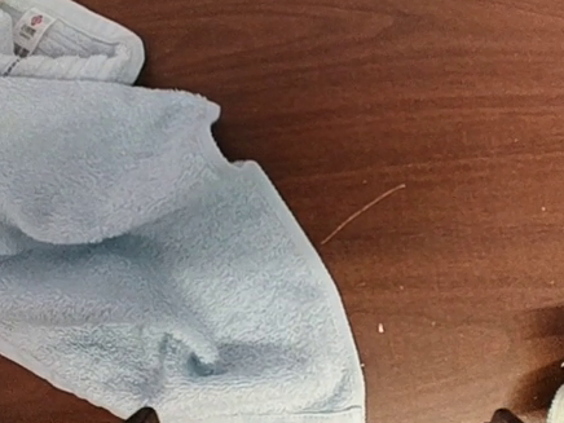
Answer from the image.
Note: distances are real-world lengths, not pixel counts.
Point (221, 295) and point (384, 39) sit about 174 mm from each other.
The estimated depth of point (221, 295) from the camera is 212 mm.
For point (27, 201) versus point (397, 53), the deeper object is point (397, 53).
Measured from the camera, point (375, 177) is 229 mm away.
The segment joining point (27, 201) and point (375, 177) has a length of 177 mm.
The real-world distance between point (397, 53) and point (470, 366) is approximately 185 mm.
